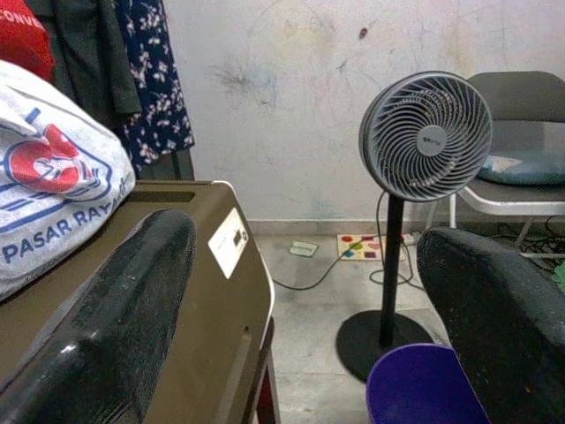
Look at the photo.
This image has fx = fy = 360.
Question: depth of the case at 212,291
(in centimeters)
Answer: Approx. 36.7 centimeters

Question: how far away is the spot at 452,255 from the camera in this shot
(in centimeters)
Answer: Approx. 8.5 centimeters

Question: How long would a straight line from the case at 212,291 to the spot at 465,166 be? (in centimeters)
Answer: Approx. 60.9 centimeters

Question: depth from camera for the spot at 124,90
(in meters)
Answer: Approx. 0.872 meters

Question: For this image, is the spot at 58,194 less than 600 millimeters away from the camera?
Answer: Yes

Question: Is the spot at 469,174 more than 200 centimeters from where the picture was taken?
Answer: No

